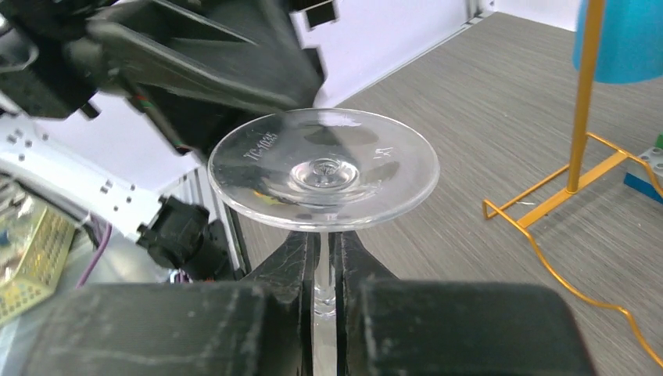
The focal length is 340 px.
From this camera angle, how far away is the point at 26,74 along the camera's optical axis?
0.672 ft

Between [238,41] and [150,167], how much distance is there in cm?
71.6

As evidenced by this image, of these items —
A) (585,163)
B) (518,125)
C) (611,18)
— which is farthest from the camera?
(518,125)

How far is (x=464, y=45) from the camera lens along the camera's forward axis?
0.718 meters

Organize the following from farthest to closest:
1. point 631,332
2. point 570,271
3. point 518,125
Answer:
point 518,125
point 570,271
point 631,332

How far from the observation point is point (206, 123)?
0.160 m

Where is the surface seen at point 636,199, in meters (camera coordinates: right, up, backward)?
(0.349, -0.012, -0.385)

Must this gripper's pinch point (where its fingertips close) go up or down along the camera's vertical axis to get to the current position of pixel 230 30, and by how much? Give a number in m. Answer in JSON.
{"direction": "up", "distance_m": 0.076}

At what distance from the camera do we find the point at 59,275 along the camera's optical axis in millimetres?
696

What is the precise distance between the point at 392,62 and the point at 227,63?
73.3cm

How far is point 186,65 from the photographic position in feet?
0.363

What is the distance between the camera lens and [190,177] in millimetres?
766

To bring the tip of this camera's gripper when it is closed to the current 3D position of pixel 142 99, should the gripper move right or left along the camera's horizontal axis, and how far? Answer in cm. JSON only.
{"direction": "left", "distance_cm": 7.7}

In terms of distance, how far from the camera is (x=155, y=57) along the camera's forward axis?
11.4cm

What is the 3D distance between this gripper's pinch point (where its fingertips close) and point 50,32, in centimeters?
20.6

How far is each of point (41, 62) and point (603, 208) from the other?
1.769 ft

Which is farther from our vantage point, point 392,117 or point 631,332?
point 392,117

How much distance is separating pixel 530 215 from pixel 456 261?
10.1cm

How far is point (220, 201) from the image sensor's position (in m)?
0.661

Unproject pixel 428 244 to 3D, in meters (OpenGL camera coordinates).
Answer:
(0.126, -0.073, -0.447)

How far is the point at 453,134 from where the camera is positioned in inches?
22.05

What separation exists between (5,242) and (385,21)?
99.0cm

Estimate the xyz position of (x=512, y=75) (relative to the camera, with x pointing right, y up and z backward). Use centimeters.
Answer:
(32.0, 20.3, -60.0)

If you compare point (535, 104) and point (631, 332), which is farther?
point (535, 104)

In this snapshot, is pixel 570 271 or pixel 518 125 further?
pixel 518 125

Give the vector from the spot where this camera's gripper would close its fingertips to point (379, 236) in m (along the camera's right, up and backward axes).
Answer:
(0.069, -0.051, -0.334)

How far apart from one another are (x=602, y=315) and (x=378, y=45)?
2.191 feet
